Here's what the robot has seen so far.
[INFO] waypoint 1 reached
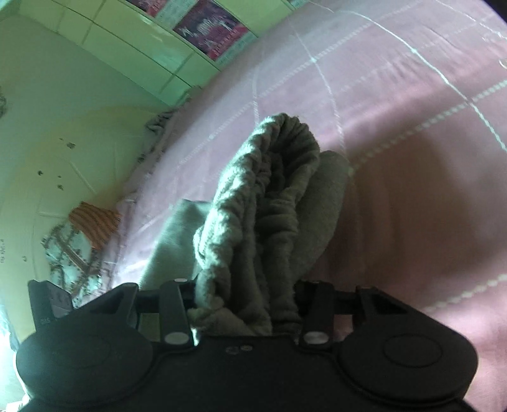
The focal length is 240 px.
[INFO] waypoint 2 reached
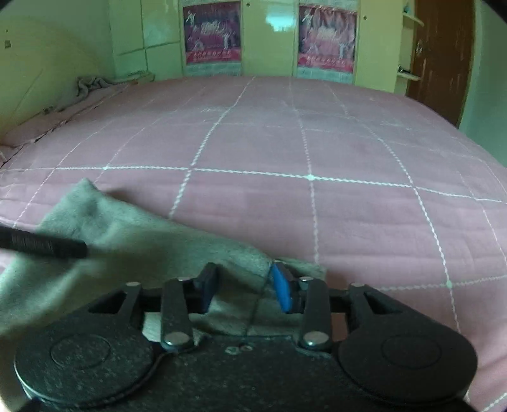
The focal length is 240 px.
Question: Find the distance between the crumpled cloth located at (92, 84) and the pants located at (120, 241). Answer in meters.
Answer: 1.17 m.

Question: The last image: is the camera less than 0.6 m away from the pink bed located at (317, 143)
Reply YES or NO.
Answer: YES.

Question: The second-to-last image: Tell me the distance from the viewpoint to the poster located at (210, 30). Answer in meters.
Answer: 1.33 m.

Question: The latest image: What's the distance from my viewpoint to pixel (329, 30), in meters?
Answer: 1.10 m.

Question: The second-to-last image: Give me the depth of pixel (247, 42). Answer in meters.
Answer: 1.42 m.

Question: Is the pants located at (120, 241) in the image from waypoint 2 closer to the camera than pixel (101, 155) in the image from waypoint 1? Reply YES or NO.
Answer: YES.

